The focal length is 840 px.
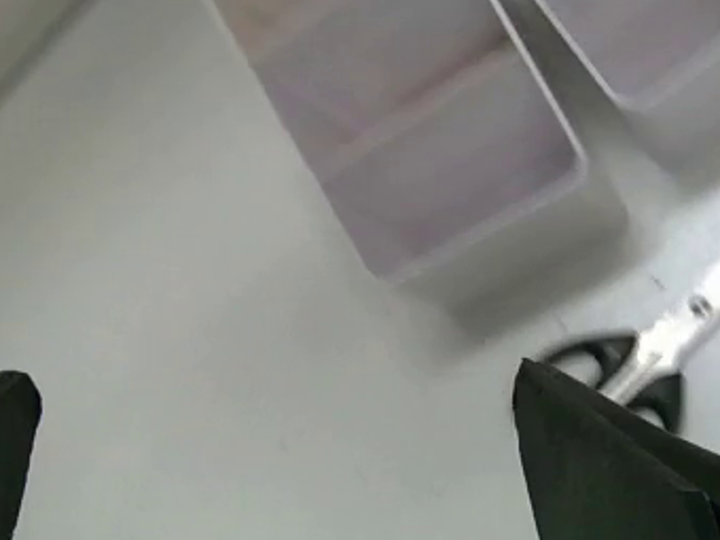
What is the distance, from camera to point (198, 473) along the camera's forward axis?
1.450ft

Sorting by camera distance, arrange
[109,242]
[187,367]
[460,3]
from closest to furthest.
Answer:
[460,3]
[187,367]
[109,242]

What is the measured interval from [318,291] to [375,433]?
79mm

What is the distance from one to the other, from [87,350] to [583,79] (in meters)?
0.32

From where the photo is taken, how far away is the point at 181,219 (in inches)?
19.18

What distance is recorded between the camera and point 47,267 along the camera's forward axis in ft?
1.76

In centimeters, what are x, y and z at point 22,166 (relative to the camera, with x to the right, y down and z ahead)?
(-23.7, -7.3, 57.3)

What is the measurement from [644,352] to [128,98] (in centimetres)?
35.5

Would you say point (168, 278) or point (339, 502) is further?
point (168, 278)

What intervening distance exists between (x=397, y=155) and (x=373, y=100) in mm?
57

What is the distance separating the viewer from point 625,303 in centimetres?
35.5

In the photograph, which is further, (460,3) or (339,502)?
(339,502)

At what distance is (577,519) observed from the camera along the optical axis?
0.12 meters

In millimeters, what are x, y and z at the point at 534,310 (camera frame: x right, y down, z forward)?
(76, 18, 373)

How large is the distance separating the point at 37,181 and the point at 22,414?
0.46m

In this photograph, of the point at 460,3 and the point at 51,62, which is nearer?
the point at 460,3

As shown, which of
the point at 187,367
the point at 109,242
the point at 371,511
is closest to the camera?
the point at 371,511

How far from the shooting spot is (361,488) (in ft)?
1.29

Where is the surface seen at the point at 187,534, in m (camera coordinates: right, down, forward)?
(-0.092, 0.141, 0.437)

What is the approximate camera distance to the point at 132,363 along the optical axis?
1.582ft

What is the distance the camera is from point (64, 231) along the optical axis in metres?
0.54

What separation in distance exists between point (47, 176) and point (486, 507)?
0.37 m

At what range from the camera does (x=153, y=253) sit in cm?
49.2
